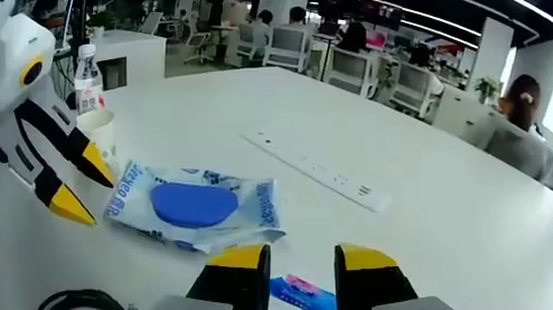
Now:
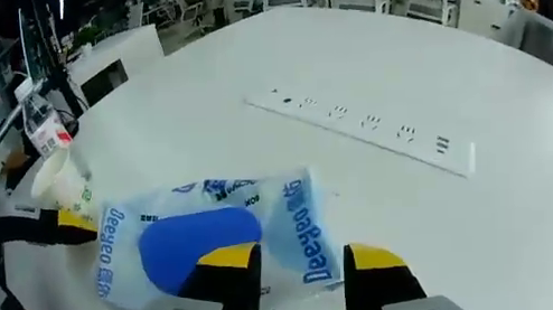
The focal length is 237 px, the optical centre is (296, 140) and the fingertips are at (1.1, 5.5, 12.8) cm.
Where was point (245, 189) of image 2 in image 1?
[232, 181]
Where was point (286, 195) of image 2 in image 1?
[257, 189]
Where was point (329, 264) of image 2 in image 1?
[275, 222]
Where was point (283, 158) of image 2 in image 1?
[257, 172]
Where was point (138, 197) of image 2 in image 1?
[155, 167]
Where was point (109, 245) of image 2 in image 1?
[127, 186]
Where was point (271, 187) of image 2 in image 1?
[249, 183]
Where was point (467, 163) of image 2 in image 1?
[378, 205]
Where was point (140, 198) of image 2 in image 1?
[156, 168]
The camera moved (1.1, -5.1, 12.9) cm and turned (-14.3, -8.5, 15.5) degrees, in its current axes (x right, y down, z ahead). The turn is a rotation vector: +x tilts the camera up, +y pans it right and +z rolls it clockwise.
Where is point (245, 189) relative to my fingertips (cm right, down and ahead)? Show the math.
In image 1: (232, 181)
Lens distortion: small
Corrected for the turn = (232, 181) rotated by (14.3, 8.5, -15.5) degrees = (274, 132)
Shift in y = 132 - 189 = -57 px
Pixels from centre = 132 - 140 = -8 px
Depth = (focal length * move down - pixels from centre * move ahead) / shift = (237 * (-5.1) - (-8) * 12.9) / (-57) = (-1208.7 - (-103.2)) / (-57) = -1105.5 / (-57) = 19.4 cm
Right of the camera ~ -4.3 cm
Down from the camera ~ 4.2 cm
From the fingertips = (right, down, depth) - fingertips = (-4.3, 4.2, 19.4) - (1.1, 5.5, 12.8) = (-5.4, -1.3, 6.6) cm
Between the fingers? no
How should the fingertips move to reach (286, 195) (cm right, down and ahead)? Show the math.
In image 1: (257, 189)
Lens distortion: small
Corrected for the turn = (257, 189) rotated by (14.3, 8.5, -15.5) degrees = (299, 133)
Shift in y = 133 - 195 = -62 px
Pixels from centre = 133 - 140 = -7 px
Depth = (focal length * move down - pixels from centre * move ahead) / shift = (237 * (-5.1) - (-7) * 12.9) / (-62) = (-1208.7 - (-90.3)) / (-62) = -1118.4 / (-62) = 18.0 cm
Right of the camera = (x - centre x) * depth / focal length = (286 - 296) * 18.0 / 237 = -0.8 cm
Down from the camera = (y - centre y) * depth / focal length = (195 - 140) * 18.0 / 237 = 4.2 cm
From the fingertips = (right, down, depth) - fingertips = (-0.8, 4.2, 18.0) - (1.1, 5.5, 12.8) = (-1.9, -1.3, 5.2) cm
Between the fingers? no
